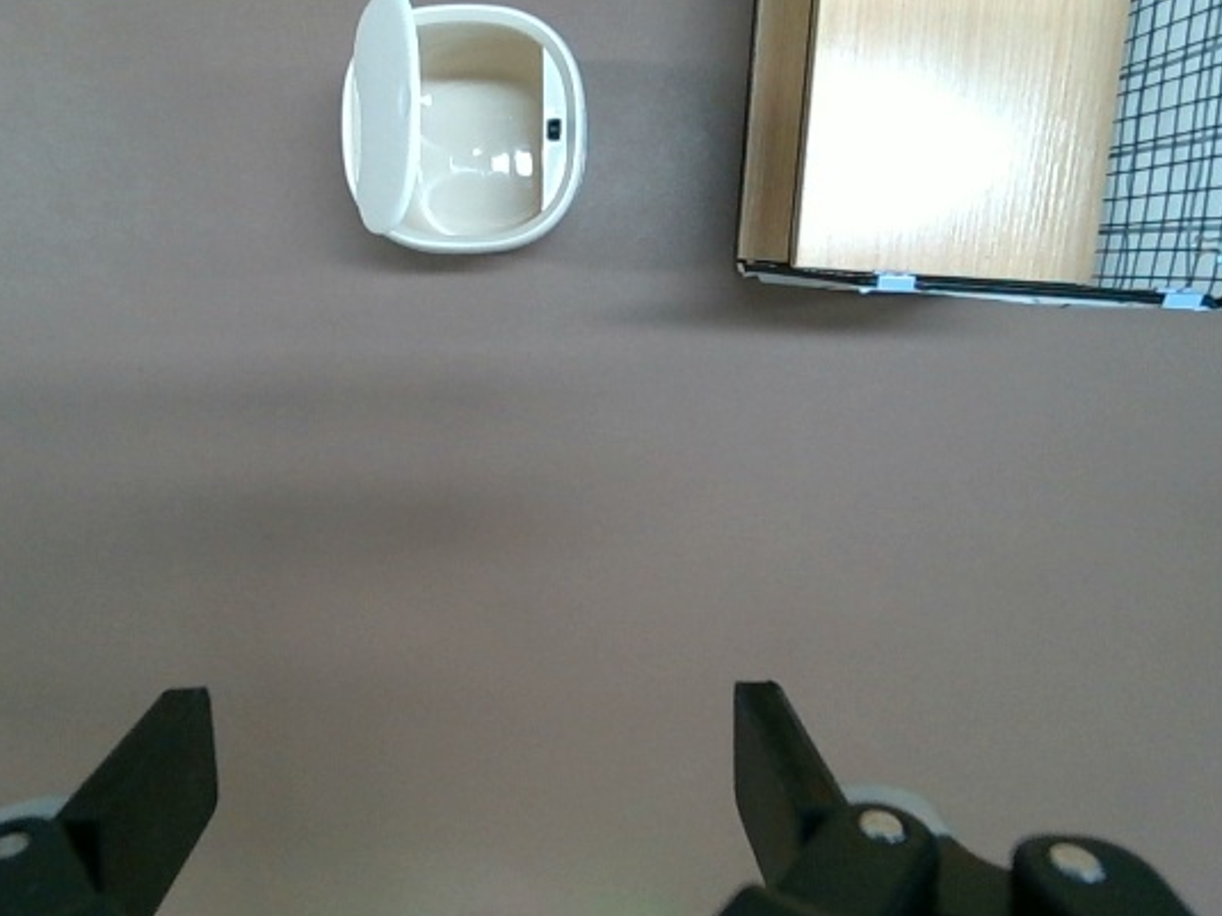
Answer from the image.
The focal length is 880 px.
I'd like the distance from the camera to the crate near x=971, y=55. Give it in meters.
The crate near x=971, y=55 sits about 0.436 m away.
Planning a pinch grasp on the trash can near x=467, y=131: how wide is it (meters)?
I'd say 0.134 m.
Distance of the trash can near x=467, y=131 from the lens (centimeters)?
Roughly 60.0 cm from the viewpoint.
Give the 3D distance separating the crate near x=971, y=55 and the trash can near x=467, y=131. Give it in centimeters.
Close to 31.1 cm.
